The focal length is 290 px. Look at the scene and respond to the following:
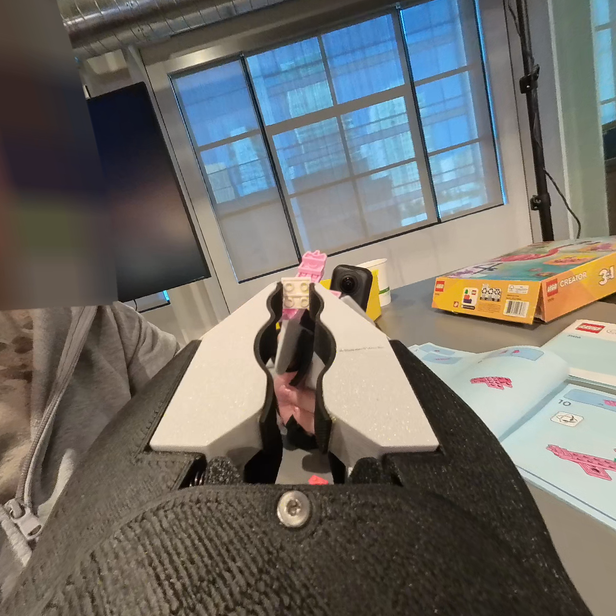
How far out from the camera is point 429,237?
3.11 metres

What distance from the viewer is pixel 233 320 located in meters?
0.10

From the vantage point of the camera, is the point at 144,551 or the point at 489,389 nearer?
the point at 144,551

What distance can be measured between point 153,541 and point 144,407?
0.110 ft

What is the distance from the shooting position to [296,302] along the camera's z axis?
0.15m

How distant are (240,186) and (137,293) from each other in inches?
73.10

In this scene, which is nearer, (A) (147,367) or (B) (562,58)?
(A) (147,367)

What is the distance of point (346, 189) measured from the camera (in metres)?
3.04

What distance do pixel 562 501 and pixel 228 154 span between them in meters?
3.30

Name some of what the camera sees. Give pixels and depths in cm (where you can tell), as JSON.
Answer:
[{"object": "pink assembly", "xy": [312, 265], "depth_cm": 18.7}, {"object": "small white studded plate", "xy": [296, 292], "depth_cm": 15.1}, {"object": "white cup", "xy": [380, 276]}, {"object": "lego box", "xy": [538, 284], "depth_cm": 39.1}]

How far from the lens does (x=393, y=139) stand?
299.4 cm

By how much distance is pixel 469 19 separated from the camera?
2.87 m

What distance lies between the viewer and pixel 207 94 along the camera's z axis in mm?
2748

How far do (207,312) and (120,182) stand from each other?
5.090 feet

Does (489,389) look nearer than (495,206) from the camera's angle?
Yes

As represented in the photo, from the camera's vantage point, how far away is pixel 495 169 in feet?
10.22

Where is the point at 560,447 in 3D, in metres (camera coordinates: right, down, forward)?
(0.186, 0.103, 0.217)

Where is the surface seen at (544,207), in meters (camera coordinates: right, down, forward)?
(0.643, -0.274, 0.809)
